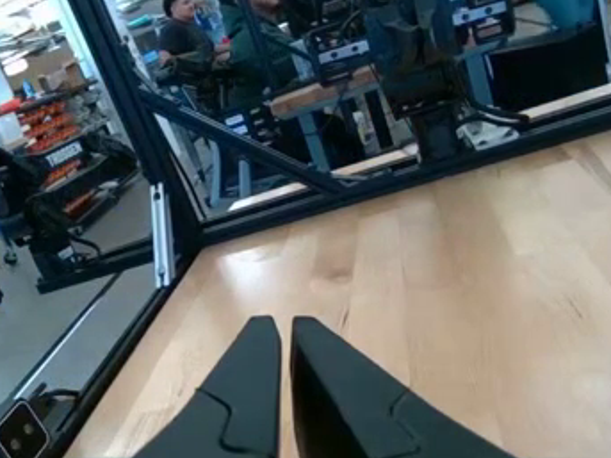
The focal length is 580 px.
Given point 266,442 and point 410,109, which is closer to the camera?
point 266,442

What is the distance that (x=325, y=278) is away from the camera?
58.0 centimetres

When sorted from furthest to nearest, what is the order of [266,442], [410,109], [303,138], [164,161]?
[303,138] → [164,161] → [410,109] → [266,442]

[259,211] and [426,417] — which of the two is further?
[259,211]

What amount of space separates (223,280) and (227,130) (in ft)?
0.684

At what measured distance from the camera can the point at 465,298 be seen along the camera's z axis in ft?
1.517

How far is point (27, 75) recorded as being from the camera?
4883mm

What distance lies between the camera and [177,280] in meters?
0.721

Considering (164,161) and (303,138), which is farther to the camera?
(303,138)

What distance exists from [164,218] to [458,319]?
461mm

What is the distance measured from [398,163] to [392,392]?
72.6 centimetres

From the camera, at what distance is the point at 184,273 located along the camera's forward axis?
2.427 ft

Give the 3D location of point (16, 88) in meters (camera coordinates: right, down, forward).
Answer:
(-2.582, -1.266, 4.876)

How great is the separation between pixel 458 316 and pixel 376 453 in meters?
0.393

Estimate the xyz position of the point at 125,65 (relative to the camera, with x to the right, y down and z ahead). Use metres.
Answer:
(-0.237, -0.215, 0.734)

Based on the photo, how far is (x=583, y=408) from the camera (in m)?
0.323

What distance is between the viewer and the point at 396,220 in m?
0.662

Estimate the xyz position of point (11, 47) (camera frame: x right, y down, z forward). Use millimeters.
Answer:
(-2681, -1666, 4968)

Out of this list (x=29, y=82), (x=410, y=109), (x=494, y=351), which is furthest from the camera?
(x=29, y=82)

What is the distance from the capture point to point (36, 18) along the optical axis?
5.116 m

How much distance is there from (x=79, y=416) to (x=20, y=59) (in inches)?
207.32

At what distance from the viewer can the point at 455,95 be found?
712 mm

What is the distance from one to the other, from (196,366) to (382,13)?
376 millimetres
